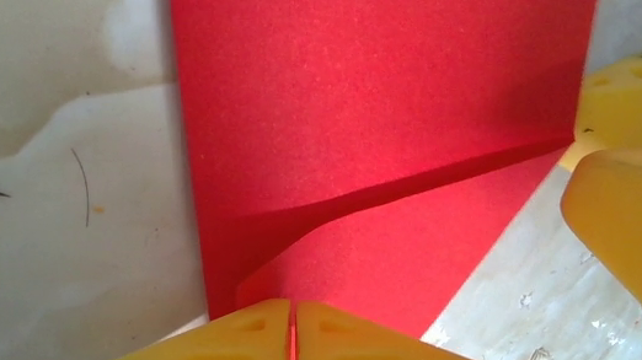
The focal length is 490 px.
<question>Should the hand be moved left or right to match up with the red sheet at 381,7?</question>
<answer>right</answer>
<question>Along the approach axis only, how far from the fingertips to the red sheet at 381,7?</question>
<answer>about 3.1 centimetres</answer>
